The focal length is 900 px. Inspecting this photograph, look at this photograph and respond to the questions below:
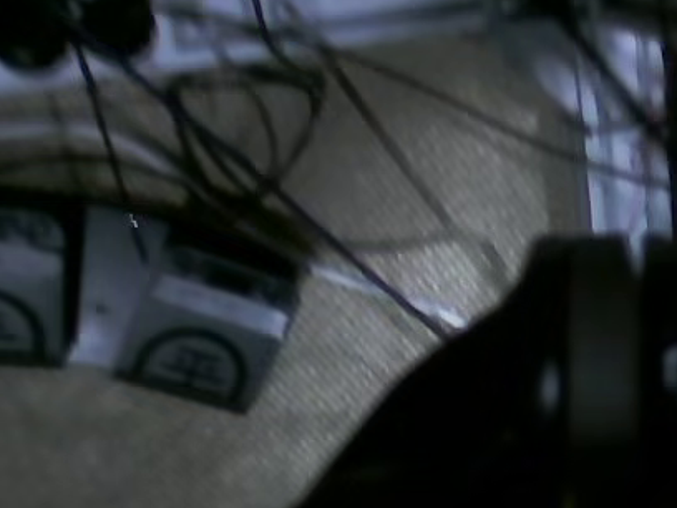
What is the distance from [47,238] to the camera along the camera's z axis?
602 mm

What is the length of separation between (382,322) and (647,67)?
0.863 feet

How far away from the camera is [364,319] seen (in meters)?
0.663

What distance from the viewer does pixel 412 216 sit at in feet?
2.098

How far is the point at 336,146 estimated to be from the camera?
0.626m

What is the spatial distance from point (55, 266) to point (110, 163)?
7.2 cm

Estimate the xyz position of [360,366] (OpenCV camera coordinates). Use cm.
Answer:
(1.9, 8.2, 67.5)

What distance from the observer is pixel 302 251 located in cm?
65.0

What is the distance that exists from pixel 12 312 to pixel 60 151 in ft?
0.334

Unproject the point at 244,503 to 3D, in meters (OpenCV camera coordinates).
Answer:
(-0.066, 0.189, 0.715)

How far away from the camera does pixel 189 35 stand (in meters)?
0.534

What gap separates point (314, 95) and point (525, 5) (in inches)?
6.13

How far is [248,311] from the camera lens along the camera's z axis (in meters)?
0.618

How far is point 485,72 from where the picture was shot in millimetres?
605

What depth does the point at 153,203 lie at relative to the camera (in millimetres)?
635

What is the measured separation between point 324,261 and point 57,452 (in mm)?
231

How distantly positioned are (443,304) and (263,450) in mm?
173

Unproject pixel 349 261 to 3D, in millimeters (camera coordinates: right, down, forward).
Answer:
(11, 6, 651)
